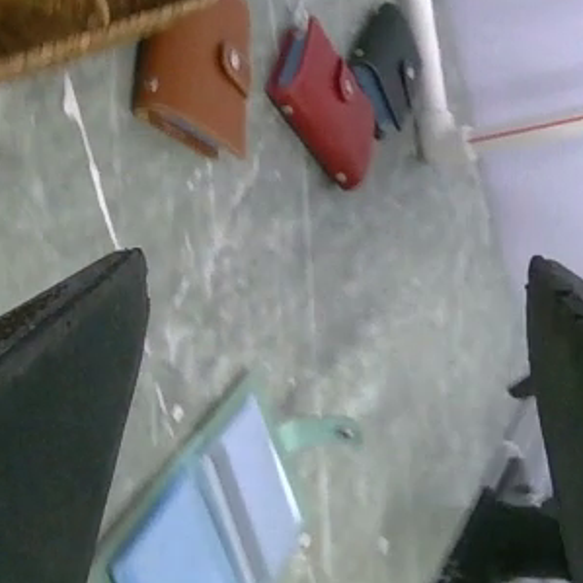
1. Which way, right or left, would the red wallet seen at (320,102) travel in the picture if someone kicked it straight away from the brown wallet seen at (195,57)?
right
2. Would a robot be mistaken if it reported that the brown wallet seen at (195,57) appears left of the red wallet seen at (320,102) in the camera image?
no
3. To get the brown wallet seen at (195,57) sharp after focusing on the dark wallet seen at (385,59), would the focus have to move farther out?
no
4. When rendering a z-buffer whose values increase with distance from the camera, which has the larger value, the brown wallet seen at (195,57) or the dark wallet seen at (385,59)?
the dark wallet
